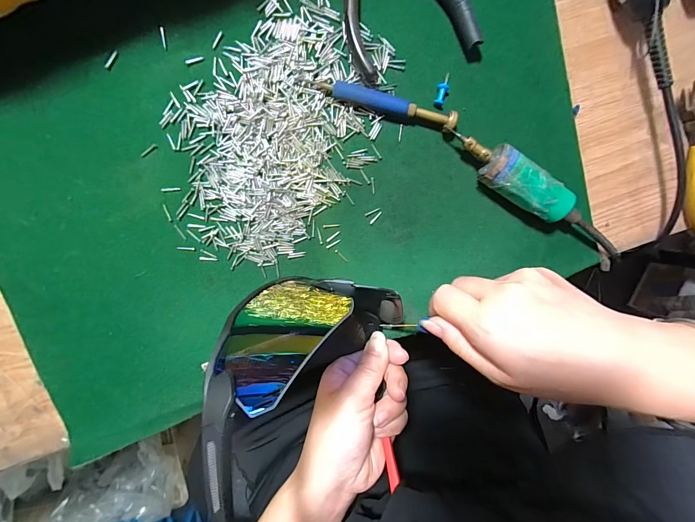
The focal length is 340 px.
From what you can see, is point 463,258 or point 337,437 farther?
point 463,258

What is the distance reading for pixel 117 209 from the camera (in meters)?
0.23

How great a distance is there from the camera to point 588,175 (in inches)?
10.46

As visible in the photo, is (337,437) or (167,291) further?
(167,291)

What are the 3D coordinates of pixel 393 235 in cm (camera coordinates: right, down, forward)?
(3.5, -1.9, 25.3)

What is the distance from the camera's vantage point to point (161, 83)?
8.70 inches

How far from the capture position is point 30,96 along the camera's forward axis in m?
0.22

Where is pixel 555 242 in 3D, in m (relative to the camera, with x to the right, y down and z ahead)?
(0.164, -0.014, 0.266)

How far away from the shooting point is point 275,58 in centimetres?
22.5

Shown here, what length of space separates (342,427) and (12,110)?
0.963 ft

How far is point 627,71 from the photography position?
0.835 ft

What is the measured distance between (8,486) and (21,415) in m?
0.70

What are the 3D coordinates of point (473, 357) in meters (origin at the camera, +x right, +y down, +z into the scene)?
(0.076, 0.058, 0.202)

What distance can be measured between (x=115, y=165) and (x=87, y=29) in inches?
3.32

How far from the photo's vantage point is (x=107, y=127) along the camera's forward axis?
0.22 metres

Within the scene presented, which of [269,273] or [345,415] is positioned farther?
[269,273]

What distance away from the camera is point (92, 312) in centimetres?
23.9

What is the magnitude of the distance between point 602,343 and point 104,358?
315 millimetres

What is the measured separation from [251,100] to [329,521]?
289 millimetres

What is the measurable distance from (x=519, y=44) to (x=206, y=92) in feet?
0.73

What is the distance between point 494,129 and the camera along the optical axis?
9.82 inches
